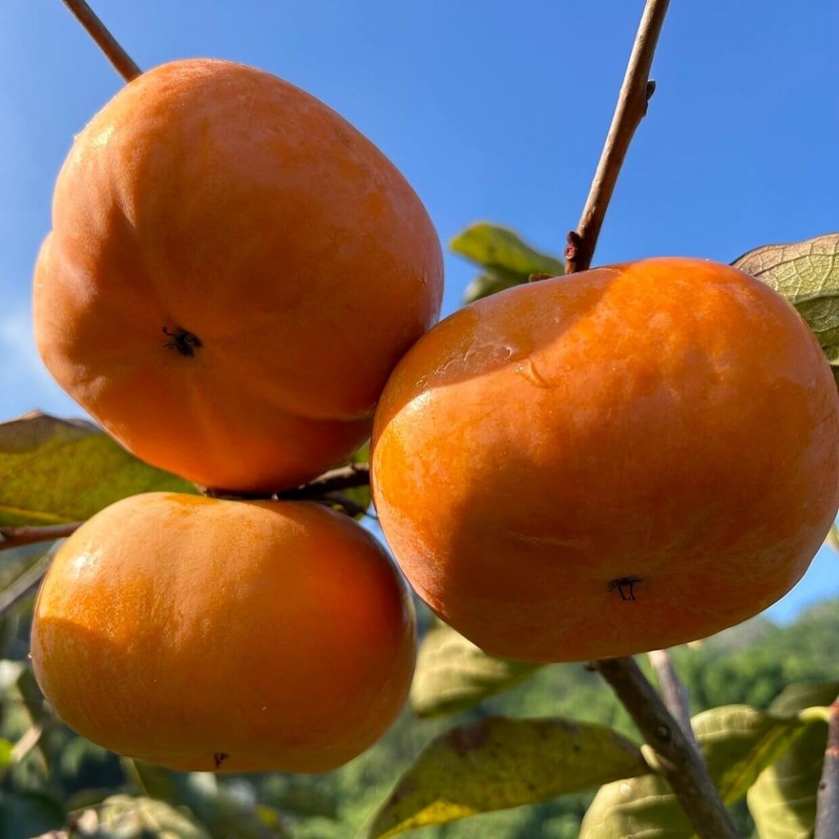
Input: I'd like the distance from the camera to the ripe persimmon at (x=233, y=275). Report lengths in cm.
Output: Looks like 23 cm.
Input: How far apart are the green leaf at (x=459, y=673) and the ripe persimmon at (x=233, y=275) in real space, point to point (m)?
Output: Somewhere around 0.14 m.
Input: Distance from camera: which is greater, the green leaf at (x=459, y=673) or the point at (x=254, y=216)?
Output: The green leaf at (x=459, y=673).
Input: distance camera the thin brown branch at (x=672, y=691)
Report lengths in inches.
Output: Somewhere near 12 in.
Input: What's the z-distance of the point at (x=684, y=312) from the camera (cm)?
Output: I'd estimate 21 cm.
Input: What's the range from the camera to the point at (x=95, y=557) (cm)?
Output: 24 cm.
